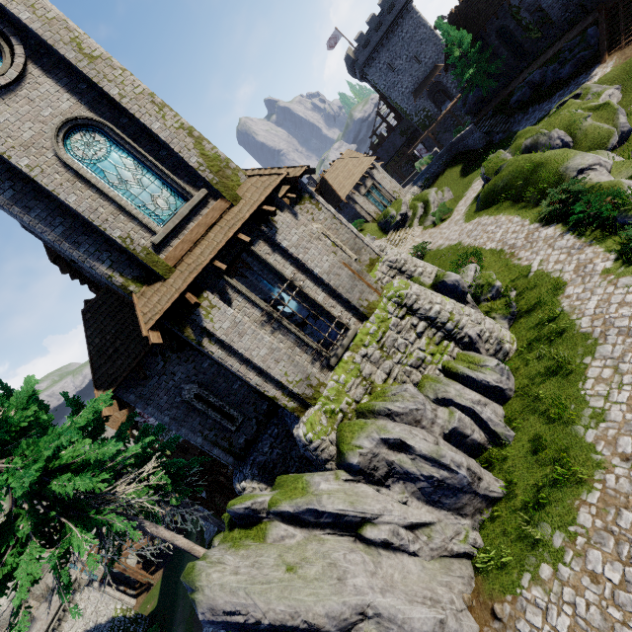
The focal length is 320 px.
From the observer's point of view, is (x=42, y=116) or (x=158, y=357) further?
(x=158, y=357)

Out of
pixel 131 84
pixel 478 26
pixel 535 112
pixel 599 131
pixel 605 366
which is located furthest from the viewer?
pixel 478 26

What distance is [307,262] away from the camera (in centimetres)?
1139

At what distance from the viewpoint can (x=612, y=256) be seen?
38.1ft

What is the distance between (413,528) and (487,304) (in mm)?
9666

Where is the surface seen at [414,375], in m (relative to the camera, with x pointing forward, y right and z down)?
(11.67, 3.63, 2.21)

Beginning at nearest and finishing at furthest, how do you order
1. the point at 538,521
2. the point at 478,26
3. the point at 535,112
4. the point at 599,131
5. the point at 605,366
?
the point at 538,521 < the point at 605,366 < the point at 599,131 < the point at 535,112 < the point at 478,26

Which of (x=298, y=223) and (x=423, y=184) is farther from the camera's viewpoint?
(x=423, y=184)

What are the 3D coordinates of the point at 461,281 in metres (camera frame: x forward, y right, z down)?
(12.64, 5.83, -1.36)

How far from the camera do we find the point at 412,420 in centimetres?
1021

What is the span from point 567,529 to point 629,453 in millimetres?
2359

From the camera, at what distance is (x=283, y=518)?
914cm

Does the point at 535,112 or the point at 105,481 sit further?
the point at 535,112

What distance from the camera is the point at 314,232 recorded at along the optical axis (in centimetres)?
1184

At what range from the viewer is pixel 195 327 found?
10039 mm

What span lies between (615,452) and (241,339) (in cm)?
1048

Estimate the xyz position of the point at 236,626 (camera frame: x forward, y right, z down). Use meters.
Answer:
(7.72, -1.94, 7.59)

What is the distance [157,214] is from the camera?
10.1 metres

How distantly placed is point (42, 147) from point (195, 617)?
101 ft

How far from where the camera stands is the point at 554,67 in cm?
2625

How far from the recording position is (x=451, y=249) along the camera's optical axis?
20734mm

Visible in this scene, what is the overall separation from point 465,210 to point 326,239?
55.6 ft

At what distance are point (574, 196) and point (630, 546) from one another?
45.8ft
